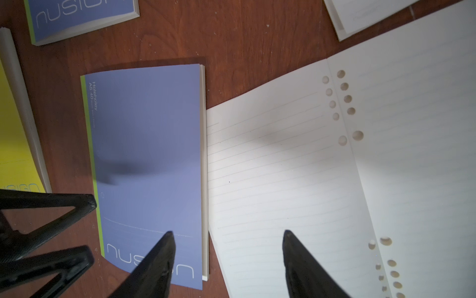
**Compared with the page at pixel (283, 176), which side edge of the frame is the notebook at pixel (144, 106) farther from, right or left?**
Right

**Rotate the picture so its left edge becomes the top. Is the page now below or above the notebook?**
Below

